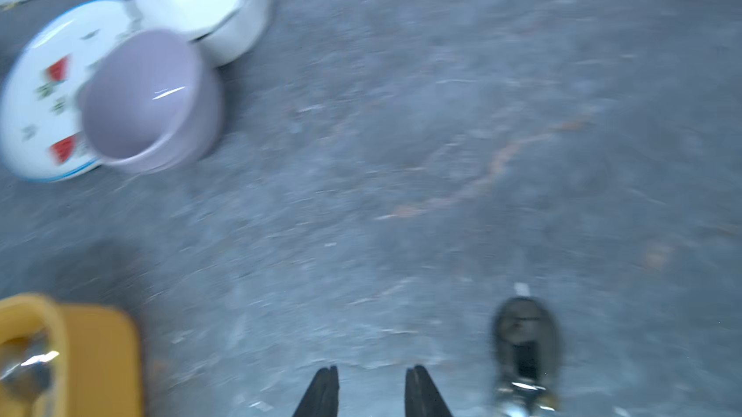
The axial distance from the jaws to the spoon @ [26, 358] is 107 mm.
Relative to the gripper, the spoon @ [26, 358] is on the left.
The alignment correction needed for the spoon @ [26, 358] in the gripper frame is 294 mm to the left and 127 mm down.
